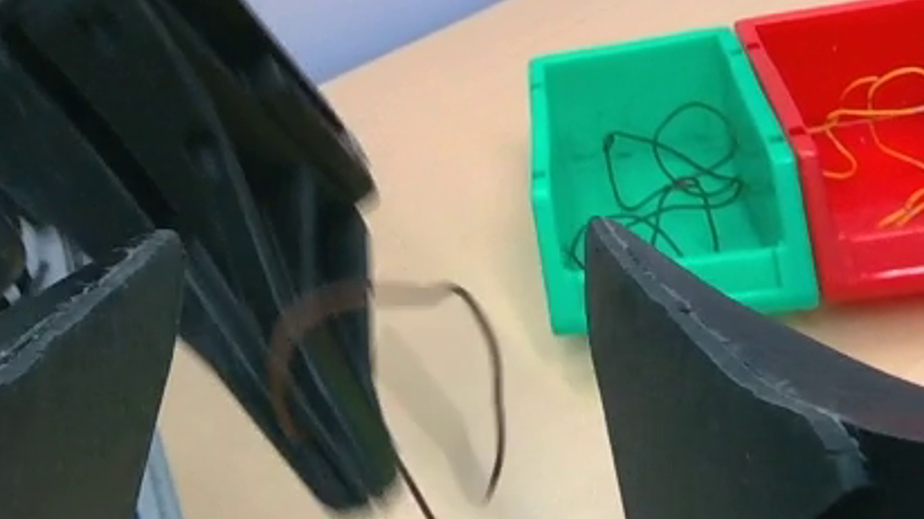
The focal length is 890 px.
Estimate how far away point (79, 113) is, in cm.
18.8
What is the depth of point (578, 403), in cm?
41.4
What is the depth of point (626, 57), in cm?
51.8
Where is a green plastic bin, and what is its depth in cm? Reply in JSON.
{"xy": [684, 90], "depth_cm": 52.6}
